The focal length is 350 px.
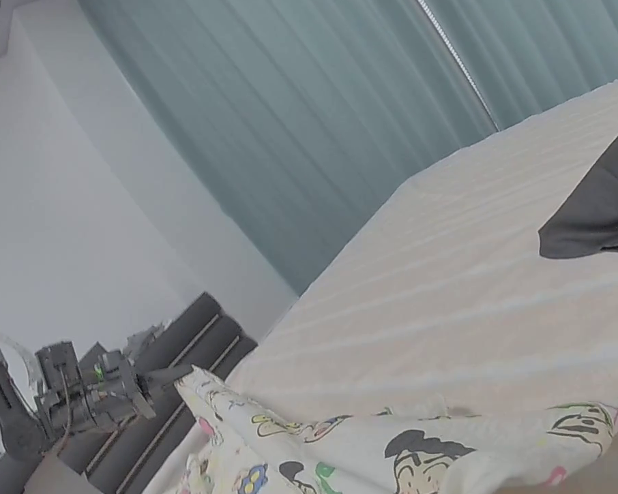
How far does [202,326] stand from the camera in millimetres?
2072

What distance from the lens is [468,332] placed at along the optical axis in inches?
10.77

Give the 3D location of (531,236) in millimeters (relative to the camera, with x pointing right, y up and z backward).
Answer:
(237, 20, -335)

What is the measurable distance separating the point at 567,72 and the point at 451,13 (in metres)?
0.472

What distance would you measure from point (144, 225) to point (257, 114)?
2.906 ft

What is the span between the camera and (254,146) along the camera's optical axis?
2049mm

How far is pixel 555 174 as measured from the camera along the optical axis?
0.431 meters

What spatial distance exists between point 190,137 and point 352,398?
7.362ft

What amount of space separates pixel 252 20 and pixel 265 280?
5.008 feet

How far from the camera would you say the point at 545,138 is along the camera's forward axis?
0.628m

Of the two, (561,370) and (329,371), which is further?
(329,371)

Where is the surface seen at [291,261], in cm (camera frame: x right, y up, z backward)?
(-11.4, -9.1, -237.6)

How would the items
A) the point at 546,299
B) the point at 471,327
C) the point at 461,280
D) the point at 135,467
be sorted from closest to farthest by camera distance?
1. the point at 546,299
2. the point at 471,327
3. the point at 461,280
4. the point at 135,467

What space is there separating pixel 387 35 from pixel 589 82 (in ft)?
2.584

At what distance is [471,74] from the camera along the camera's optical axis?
47.29 inches

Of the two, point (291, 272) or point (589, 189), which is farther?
point (291, 272)

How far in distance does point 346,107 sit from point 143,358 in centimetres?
157.4

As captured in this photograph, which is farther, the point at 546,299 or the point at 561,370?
the point at 546,299

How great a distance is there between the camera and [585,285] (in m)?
0.210

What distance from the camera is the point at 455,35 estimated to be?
3.841ft

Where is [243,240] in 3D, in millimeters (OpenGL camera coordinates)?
(-435, 45, -2441)

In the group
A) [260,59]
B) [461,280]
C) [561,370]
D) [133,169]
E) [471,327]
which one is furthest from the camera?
[133,169]

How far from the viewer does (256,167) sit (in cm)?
211.7
